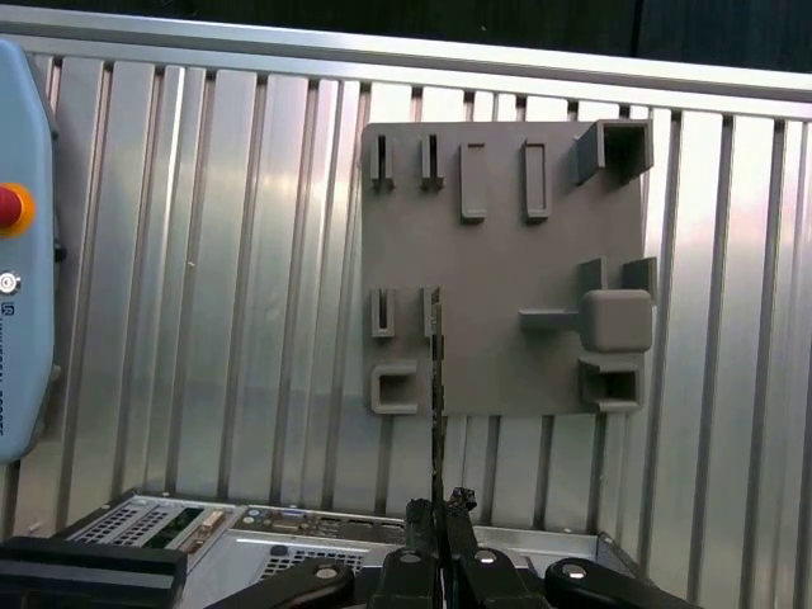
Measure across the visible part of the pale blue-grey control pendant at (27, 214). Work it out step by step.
True size ≈ 27.1 cm
Edges: (27, 56), (27, 449)
Size in the image = 449 − 56 = 393 px
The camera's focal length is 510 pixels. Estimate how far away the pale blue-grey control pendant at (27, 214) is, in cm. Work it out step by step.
Distance from the camera = focal length × true size / size in the image = 510 × 27.1 / 393 = 35.2 cm
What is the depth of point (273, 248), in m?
0.377
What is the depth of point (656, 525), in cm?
37.2
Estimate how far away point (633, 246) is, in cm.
37.0
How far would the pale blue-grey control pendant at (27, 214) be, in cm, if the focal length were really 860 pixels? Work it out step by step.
Distance from the camera = focal length × true size / size in the image = 860 × 27.1 / 393 = 59.3 cm
